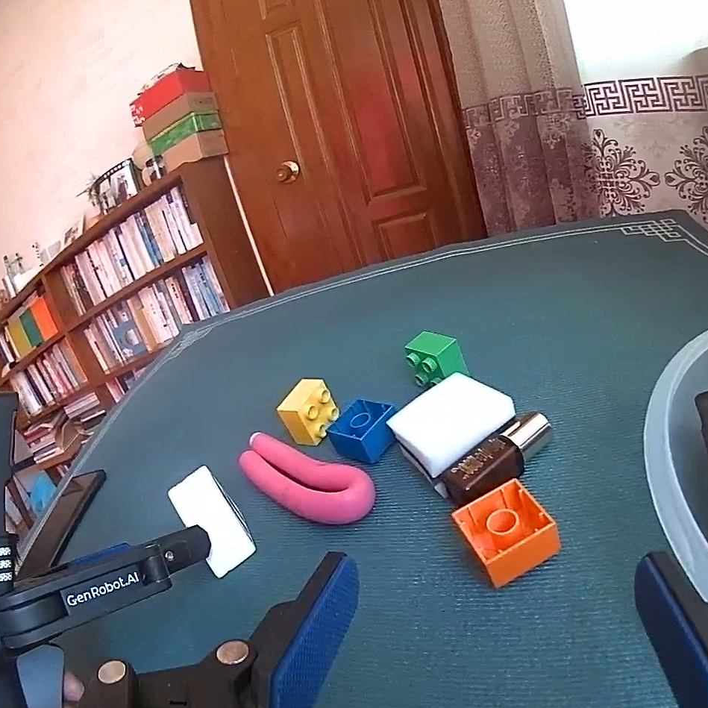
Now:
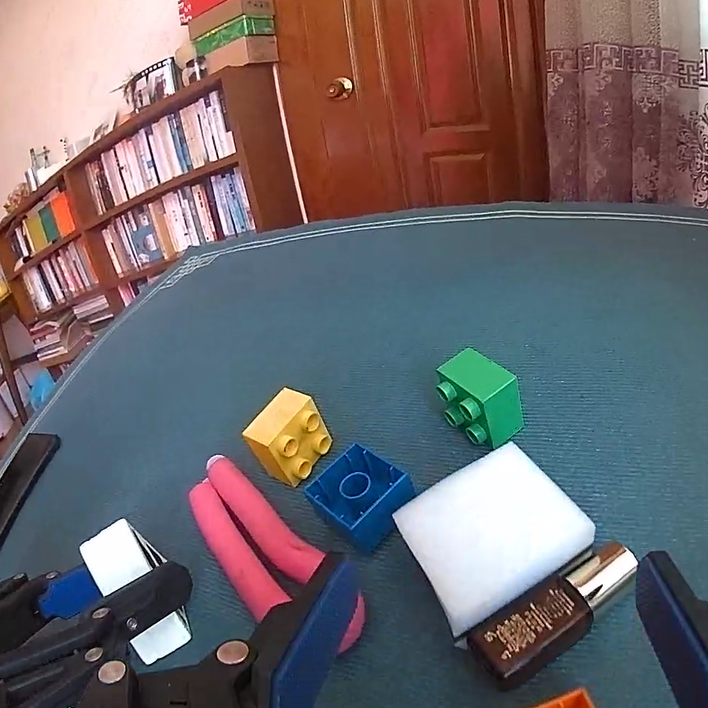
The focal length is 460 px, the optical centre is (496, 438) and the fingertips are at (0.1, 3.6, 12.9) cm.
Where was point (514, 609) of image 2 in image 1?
[468, 454]
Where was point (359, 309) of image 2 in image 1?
[343, 338]
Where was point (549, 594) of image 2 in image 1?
[489, 442]
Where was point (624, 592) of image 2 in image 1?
[543, 440]
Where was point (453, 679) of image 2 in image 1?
[437, 515]
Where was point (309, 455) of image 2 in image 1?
[324, 420]
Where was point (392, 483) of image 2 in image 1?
[384, 412]
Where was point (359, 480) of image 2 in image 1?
[362, 417]
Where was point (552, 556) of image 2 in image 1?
[491, 424]
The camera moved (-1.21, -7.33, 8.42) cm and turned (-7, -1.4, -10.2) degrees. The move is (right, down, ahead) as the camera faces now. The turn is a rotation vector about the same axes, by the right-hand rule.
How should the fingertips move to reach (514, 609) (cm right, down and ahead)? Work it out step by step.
Same point in image 1: (468, 454)
Lens distortion: small
With the camera's turn undone = (468, 454) rotated by (7, 1.4, 10.2) degrees = (482, 394)
Shift in y = 394 - 609 = -215 px
Pixels from centre = 394 - 438 = -44 px
Depth = (focal length * move down - pixels from centre * move ahead) / shift = (460 * (-7.33) - (-44) * 8.42) / (-215) = (-3371.8 - (-370.48)) / (-215) = -3001.32 / (-215) = 14.0 cm
Right of the camera ≈ 0.6 cm
Down from the camera ≈ 5.5 cm
Offset = (right, down, depth) - fingertips = (0.6, 5.5, 14.0) - (0.1, 3.6, 12.9) = (0.5, 1.9, 1.1) cm
Between the fingers? no
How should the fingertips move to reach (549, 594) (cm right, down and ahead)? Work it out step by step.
Same point in image 1: (489, 442)
Lens distortion: small
With the camera's turn undone = (489, 442) rotated by (7, 1.4, 10.2) degrees = (505, 386)
Shift in y = 386 - 594 = -208 px
Pixels from centre = 386 - 438 = -52 px
Depth = (focal length * move down - pixels from centre * move ahead) / shift = (460 * (-7.33) - (-52) * 8.42) / (-208) = (-3371.8 - (-437.84)) / (-208) = -2933.96 / (-208) = 14.1 cm
Right of the camera ≈ 1.7 cm
Down from the camera ≈ 5.0 cm
Offset = (right, down, depth) - fingertips = (1.7, 5.0, 14.1) - (0.1, 3.6, 12.9) = (1.6, 1.4, 1.2) cm
Between the fingers? maybe
